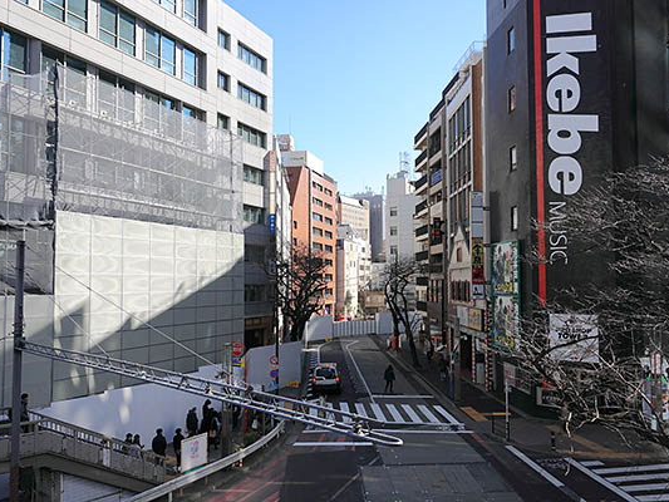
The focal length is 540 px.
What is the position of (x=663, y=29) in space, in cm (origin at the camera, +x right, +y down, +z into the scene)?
(1620, -1092, 2696)

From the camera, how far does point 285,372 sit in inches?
1375

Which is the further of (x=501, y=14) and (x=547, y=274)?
(x=501, y=14)

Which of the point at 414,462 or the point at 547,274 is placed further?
the point at 547,274

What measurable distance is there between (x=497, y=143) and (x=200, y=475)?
24377 millimetres

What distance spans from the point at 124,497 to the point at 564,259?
69.2 feet

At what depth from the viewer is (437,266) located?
52.2 m

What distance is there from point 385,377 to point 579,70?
19999 mm

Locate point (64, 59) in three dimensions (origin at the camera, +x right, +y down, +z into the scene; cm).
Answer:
(-1187, -842, 2334)

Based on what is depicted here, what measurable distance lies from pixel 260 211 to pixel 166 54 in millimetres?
14779

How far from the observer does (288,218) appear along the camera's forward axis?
196ft

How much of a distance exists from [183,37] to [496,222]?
69.4 feet

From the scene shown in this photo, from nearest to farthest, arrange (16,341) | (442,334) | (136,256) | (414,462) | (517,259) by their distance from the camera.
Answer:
(16,341)
(414,462)
(136,256)
(517,259)
(442,334)

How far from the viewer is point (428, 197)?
5616cm

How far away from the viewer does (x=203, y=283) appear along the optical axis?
28354 millimetres

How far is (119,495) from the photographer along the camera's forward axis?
1625 cm

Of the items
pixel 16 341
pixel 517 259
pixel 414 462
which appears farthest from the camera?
pixel 517 259

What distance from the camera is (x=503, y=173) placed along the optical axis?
30992 mm

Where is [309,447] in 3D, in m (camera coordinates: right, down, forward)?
(-1.02, 7.93, 21.68)

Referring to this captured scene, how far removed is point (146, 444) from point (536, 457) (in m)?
15.8

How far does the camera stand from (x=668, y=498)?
52.2 ft

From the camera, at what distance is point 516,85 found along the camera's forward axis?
1139 inches

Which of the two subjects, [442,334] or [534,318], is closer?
[534,318]
